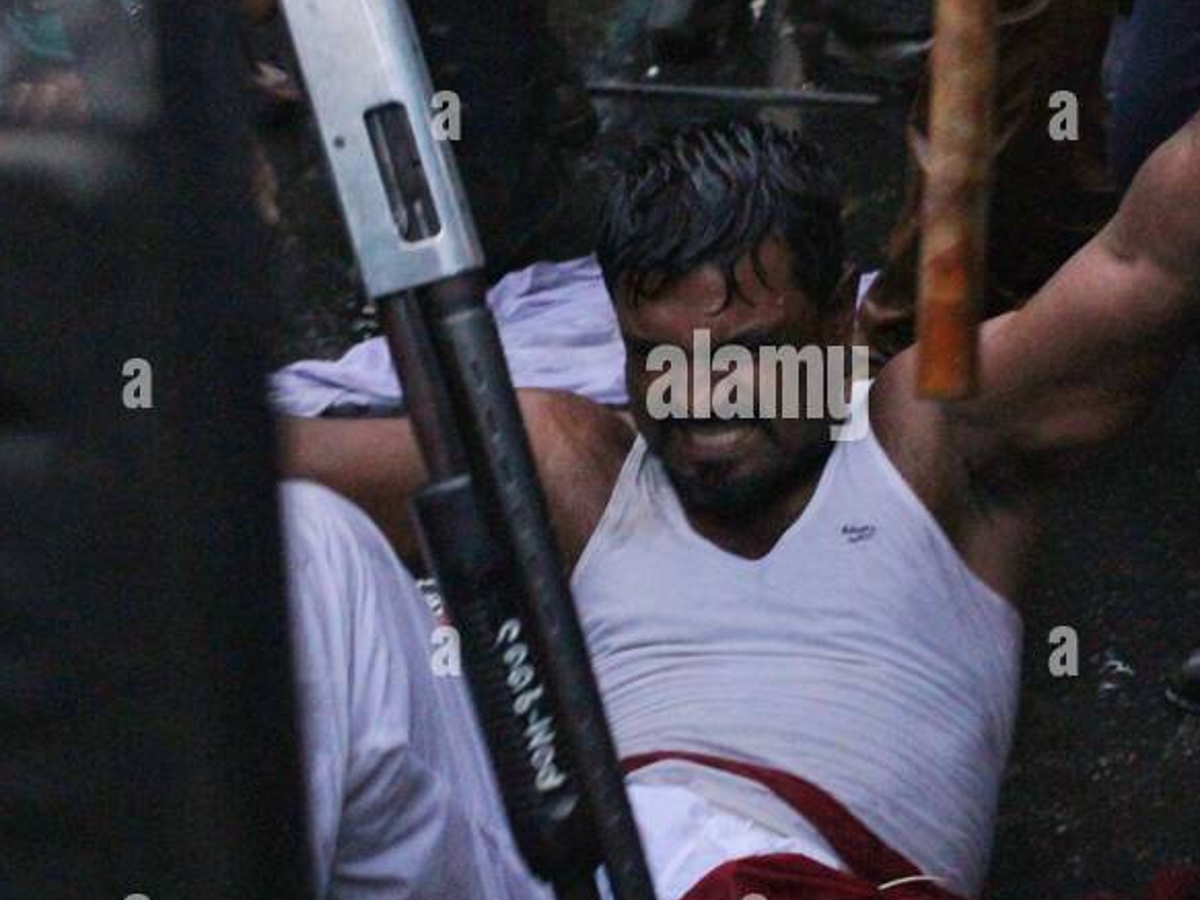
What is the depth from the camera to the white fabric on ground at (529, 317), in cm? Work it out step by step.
Opposite edges: (271, 379), (623, 365)
Physical span across the view ≈ 35.9 cm
Span in the image = √((623 - 271)² + (379 - 365)²) = 352 px
Focal length ≈ 2930 px
Distance = focal length × physical span / span in the image = 2930 × 35.9 / 352 = 298.8 cm
